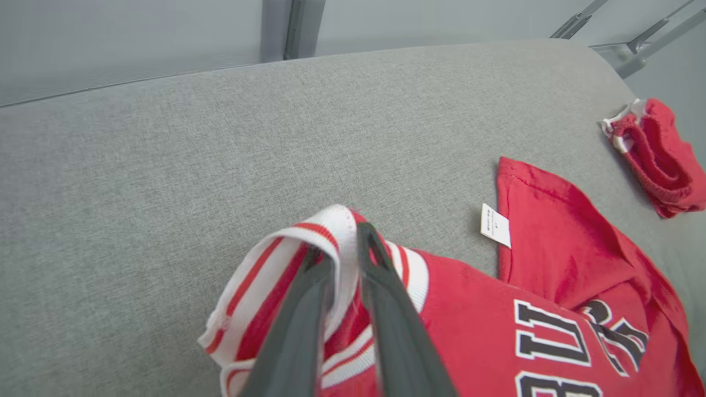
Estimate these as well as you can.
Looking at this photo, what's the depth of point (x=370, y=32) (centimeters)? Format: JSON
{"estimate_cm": 58.8}
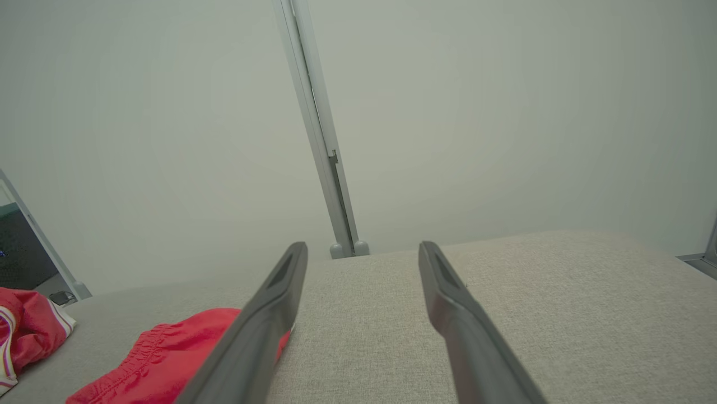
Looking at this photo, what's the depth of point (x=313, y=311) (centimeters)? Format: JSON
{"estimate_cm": 33.2}
